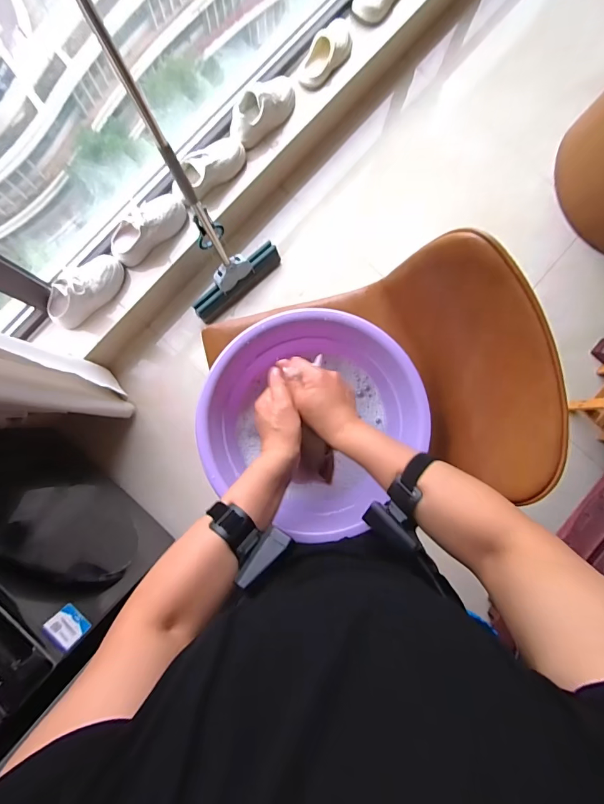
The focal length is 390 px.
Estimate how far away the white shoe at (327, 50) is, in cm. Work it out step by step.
Opposite edges: (349, 29), (297, 82)
Physical span across the view ~ 25.5 cm
Span in pixels = sqrt((349 - 297)**2 + (82 - 29)**2) = 74 px
Distance from the camera = focal length * physical span / span in pixels = 390 * 25.5 / 74 = 134.4 cm
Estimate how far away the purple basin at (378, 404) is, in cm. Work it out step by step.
Opposite edges: (195, 426), (431, 426)
Physical span across the view ~ 36.3 cm
Span in pixels = 431 - 195 = 236 px
Distance from the camera = focal length * physical span / span in pixels = 390 * 36.3 / 236 = 60.0 cm
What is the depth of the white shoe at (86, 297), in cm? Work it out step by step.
Opposite edges: (49, 318), (120, 261)
Physical span across the view ~ 28.6 cm
Span in pixels = sqrt((120 - 49)**2 + (318 - 261)**2) = 91 px
Distance from the camera = focal length * physical span / span in pixels = 390 * 28.6 / 91 = 122.6 cm
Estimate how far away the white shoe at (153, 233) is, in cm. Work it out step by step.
Opposite edges: (114, 256), (182, 201)
Physical span across the view ~ 28.1 cm
Span in pixels = sqrt((182 - 114)**2 + (256 - 201)**2) = 87 px
Distance from the camera = focal length * physical span / span in pixels = 390 * 28.1 / 87 = 126.0 cm
